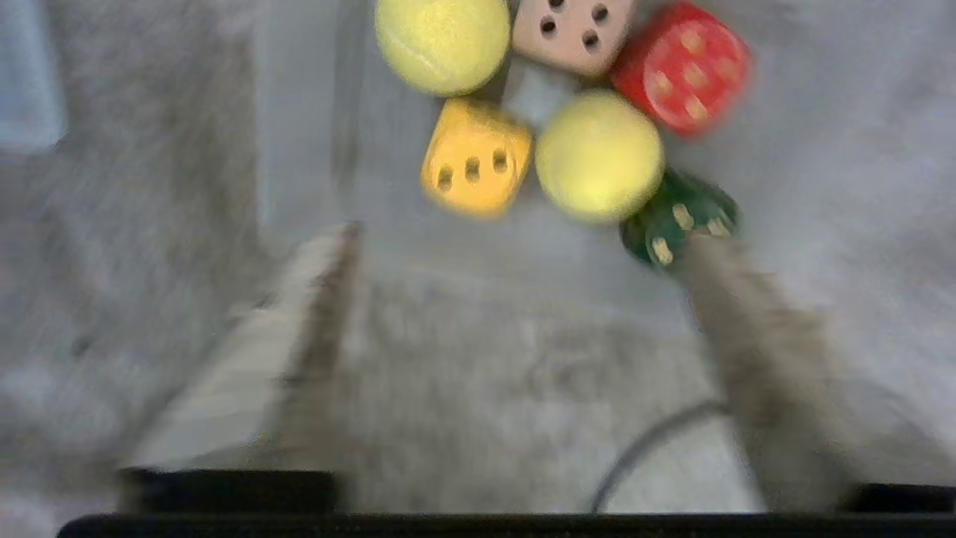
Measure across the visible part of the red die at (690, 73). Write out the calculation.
Actual size ≈ 5.5 cm
Opposite edges: (640, 32), (729, 105)
Size in the image = sqrt((729 - 640)^2 + (105 - 32)^2) = 115 px
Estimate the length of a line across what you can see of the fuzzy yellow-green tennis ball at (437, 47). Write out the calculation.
Actual size ≈ 6.2 cm
Opposite edges: (380, 47), (507, 47)
Size in the image = 507 - 380 = 127 px
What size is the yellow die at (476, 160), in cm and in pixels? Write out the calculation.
Actual size ≈ 5.7 cm
Opposite edges: (458, 211), (495, 108)
Size in the image = sqrt((495 - 458)^2 + (211 - 108)^2) = 109 px
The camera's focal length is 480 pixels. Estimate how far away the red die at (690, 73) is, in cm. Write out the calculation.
Depth = focal length * actual size / size in the image = 480 * 5.5 / 115 = 23.0 cm
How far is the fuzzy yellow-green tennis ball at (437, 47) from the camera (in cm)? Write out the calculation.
Depth = focal length * actual size / size in the image = 480 * 6.2 / 127 = 23.4 cm
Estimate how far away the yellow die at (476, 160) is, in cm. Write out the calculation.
Depth = focal length * actual size / size in the image = 480 * 5.7 / 109 = 25.1 cm
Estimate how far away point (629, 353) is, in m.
0.359
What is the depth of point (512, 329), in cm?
35.7
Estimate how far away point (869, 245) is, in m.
0.309
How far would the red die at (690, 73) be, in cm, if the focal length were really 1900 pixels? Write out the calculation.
Depth = focal length * actual size / size in the image = 1900 * 5.5 / 115 = 90.9 cm
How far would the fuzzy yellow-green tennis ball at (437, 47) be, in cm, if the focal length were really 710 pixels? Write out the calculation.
Depth = focal length * actual size / size in the image = 710 * 6.2 / 127 = 34.7 cm
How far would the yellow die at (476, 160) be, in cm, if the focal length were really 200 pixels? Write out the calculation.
Depth = focal length * actual size / size in the image = 200 * 5.7 / 109 = 10.5 cm
